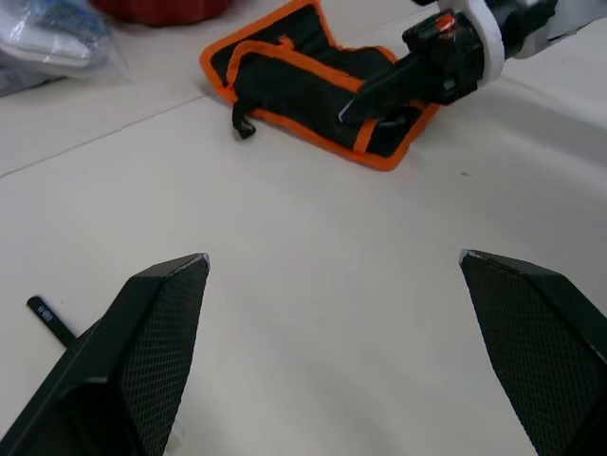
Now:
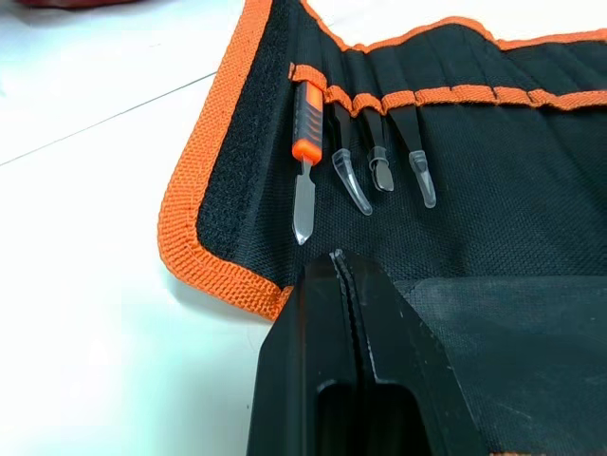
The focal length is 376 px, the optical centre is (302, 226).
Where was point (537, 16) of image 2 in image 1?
hidden
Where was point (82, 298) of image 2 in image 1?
[194, 171]
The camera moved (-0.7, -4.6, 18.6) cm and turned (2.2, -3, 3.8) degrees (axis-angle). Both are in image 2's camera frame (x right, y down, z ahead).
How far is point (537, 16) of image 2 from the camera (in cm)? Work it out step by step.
Same point in image 1: hidden, so can't triangulate
Estimated depth ≈ 22.6 cm
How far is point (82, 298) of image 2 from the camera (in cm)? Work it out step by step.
Same point in image 1: (194, 171)
Lens distortion: small
With the camera's turn undone = (194, 171) rotated by (-2.2, 3, -3.8) degrees = (213, 193)
Parallax in x = 213 - 82 = 131 px
Pixels from centre = 213 - 302 = -89 px
Depth = (focal length * move right - pixels from centre * move ahead) / parallax = (376 * (-0.7) - (-89) * 18.6) / 131 = (-263.2 - (-1655.4)) / 131 = 1392.2 / 131 = 10.6 cm
